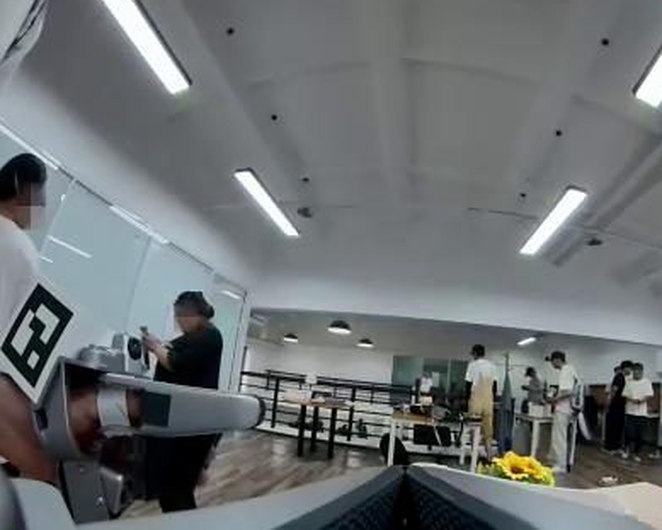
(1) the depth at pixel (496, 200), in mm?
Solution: 2990
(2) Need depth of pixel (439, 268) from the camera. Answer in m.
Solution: 3.881
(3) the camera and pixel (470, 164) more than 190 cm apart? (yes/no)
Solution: yes
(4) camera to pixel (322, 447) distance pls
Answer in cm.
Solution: 303.1
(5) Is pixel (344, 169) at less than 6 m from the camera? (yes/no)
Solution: yes
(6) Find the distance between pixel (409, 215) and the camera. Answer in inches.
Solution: 150.3
